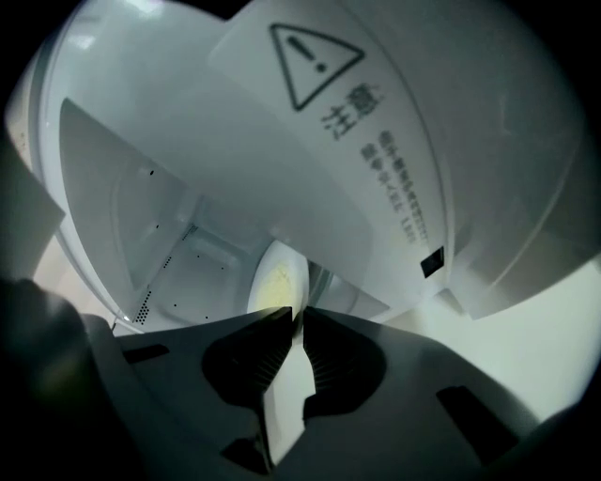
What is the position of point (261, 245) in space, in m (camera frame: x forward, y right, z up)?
(0.350, -0.097, -0.014)

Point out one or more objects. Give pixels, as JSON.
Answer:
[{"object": "warning triangle", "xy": [311, 64]}, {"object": "plate", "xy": [278, 274]}]

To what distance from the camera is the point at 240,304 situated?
0.852 feet

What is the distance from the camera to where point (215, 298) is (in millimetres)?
276

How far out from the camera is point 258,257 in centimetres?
32.3

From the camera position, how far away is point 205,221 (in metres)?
0.322

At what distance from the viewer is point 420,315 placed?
9.9 centimetres

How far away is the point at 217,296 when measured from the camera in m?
0.281

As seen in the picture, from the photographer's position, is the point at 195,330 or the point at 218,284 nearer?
the point at 195,330

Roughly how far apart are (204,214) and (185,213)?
0.065m

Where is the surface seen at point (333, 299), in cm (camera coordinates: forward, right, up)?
(13.1, 3.3, -5.8)

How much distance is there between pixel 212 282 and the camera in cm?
29.6

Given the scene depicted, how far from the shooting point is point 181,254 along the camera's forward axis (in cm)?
26.2

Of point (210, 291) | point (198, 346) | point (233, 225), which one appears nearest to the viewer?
point (198, 346)

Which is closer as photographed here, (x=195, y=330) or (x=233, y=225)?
(x=195, y=330)

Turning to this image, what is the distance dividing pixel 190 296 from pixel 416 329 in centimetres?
36.0

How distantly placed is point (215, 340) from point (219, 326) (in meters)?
0.014

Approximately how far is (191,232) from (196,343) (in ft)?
1.115
